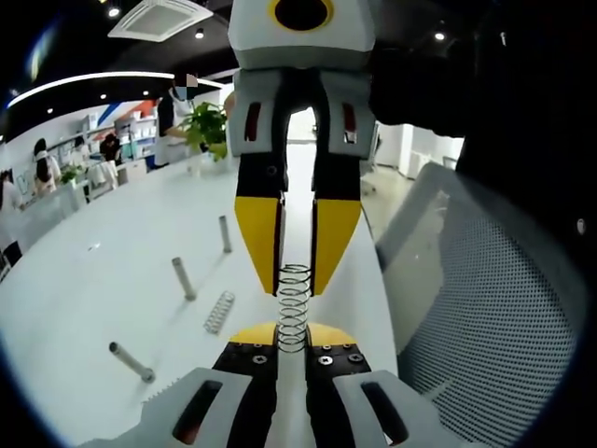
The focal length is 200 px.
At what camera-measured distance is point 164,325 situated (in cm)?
16.7

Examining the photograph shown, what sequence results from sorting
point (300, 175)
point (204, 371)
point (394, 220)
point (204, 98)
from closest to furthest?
point (204, 371) → point (394, 220) → point (300, 175) → point (204, 98)

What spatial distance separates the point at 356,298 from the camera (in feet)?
0.729

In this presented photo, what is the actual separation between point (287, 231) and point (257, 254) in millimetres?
271

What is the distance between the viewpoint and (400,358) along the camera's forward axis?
0.170 metres

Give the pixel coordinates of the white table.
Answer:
(122,253)

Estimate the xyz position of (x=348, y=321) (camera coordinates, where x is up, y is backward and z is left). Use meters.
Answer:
(-0.097, -0.193, -0.056)

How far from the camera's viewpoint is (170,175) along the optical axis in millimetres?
833

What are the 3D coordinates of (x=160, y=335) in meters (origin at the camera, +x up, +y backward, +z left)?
(-0.112, -0.154, 0.146)

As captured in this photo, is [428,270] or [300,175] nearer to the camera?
[428,270]

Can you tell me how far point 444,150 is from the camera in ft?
8.964

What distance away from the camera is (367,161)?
3.48 inches

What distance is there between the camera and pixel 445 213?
0.670 feet

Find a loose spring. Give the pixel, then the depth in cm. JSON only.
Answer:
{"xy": [219, 313], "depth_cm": 19.5}

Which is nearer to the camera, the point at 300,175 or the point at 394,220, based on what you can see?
the point at 394,220

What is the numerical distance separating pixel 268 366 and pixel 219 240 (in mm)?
290

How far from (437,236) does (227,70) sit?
570.5 cm

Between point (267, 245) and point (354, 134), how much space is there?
0.225ft

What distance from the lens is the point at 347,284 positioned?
24.4 cm
